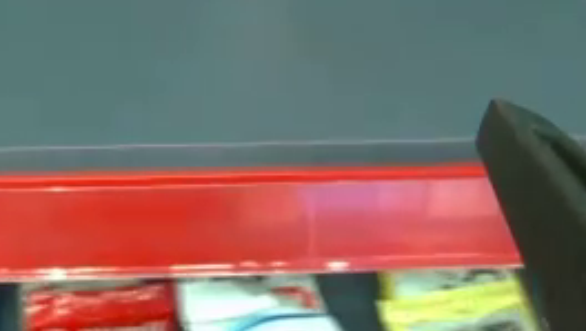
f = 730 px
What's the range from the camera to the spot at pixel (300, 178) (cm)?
25.3
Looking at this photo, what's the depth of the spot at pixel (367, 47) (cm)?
30.8
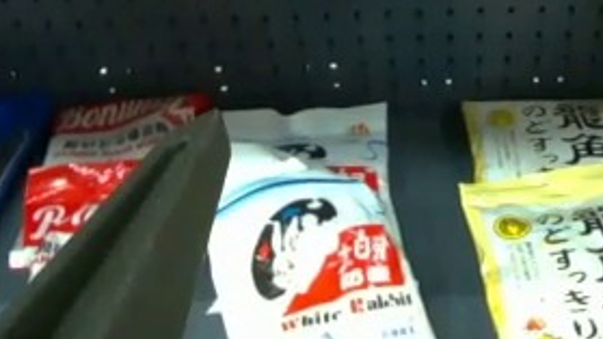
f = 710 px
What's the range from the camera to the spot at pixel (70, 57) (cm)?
62.0
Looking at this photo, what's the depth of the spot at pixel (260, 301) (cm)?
46.5
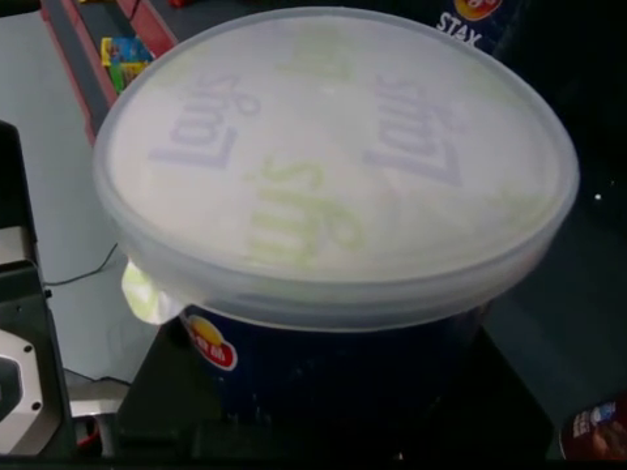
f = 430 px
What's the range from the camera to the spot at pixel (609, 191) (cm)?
45.4
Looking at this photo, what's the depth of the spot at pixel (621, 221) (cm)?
45.0
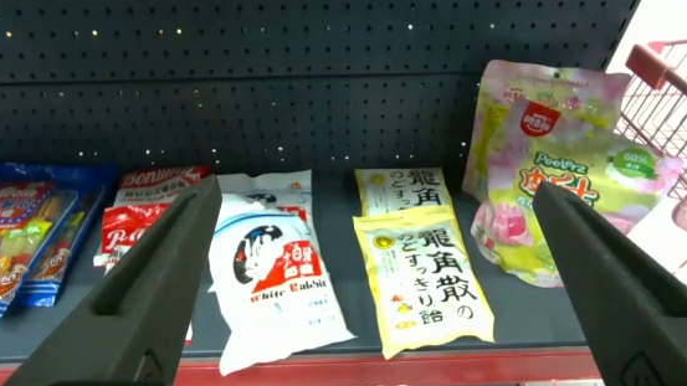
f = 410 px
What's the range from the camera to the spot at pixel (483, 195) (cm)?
57.2
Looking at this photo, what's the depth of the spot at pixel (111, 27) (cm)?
47.2
